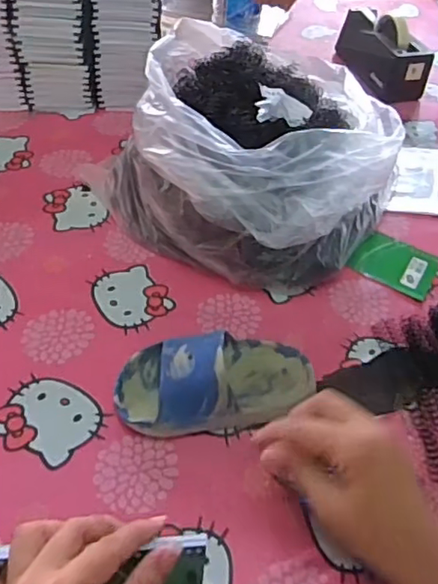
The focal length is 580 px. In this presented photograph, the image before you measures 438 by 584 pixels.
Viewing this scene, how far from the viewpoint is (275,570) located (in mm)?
482

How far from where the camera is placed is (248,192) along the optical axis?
0.580m

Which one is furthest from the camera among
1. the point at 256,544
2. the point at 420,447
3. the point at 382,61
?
the point at 382,61

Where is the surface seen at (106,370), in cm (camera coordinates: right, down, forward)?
(-10.5, 6.7, 58.3)

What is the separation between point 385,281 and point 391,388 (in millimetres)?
139

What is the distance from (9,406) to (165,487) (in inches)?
6.14

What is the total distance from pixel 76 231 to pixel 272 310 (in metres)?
0.250

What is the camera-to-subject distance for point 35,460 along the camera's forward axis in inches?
20.70

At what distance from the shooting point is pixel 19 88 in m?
0.815

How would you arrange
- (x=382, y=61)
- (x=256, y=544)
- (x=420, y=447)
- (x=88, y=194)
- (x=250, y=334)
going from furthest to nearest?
(x=382, y=61), (x=88, y=194), (x=250, y=334), (x=420, y=447), (x=256, y=544)

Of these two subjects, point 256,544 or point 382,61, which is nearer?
point 256,544

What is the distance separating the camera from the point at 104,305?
2.063 feet

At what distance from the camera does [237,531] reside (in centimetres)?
49.8

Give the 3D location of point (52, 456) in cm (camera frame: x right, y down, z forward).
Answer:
(-13.5, 12.8, 52.8)

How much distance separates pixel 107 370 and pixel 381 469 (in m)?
0.293

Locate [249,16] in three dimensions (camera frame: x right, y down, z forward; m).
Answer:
(0.063, -0.571, 1.113)

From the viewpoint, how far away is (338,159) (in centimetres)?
58.8

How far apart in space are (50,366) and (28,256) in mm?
146

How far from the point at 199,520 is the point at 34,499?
130 mm

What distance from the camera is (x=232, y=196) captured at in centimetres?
57.8

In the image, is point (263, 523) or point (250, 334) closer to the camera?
point (263, 523)

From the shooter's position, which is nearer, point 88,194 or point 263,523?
point 263,523

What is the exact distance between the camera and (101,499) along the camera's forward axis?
50.9 centimetres
